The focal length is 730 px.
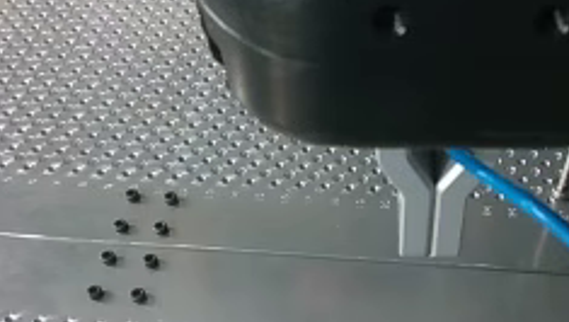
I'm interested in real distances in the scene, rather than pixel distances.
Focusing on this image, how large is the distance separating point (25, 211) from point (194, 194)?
127mm

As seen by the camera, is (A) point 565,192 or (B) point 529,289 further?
(A) point 565,192

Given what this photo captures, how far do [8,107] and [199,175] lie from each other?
19.2cm

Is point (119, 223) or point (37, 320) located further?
point (119, 223)

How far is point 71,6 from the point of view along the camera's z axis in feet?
2.561

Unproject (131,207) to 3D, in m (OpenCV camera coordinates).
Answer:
(-0.117, 0.036, 0.588)

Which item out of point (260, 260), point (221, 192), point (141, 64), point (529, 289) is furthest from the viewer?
point (141, 64)

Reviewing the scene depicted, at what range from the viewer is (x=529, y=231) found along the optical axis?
542 millimetres

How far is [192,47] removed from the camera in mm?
724

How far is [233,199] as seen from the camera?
0.586m

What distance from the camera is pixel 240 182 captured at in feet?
1.963

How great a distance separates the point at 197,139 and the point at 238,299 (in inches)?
6.60

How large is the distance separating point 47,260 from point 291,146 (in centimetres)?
20.6

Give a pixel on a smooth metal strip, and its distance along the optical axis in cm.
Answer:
(219,272), 53.9 cm

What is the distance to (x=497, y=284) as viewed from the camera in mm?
512

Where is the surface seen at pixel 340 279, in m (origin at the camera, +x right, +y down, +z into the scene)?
(0.040, 0.086, 0.526)

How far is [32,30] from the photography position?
2.479 feet

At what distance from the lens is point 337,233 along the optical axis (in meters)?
0.554
